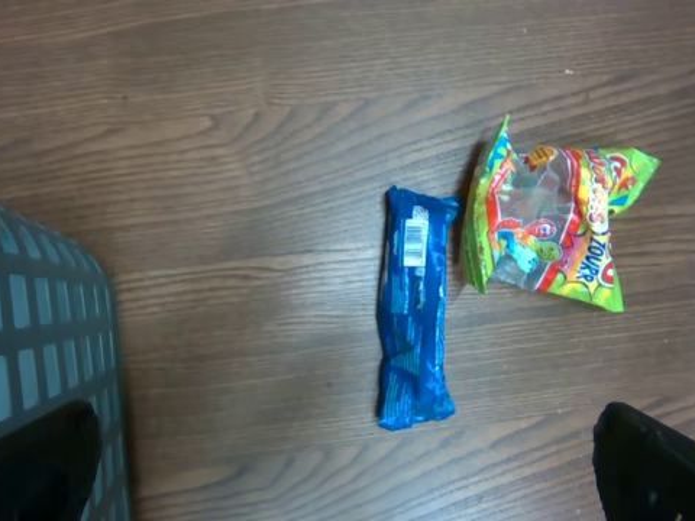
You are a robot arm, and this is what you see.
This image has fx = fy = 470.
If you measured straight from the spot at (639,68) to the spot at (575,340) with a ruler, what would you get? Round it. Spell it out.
twenty-five centimetres
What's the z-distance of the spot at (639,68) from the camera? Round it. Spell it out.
forty-two centimetres
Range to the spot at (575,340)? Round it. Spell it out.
forty centimetres
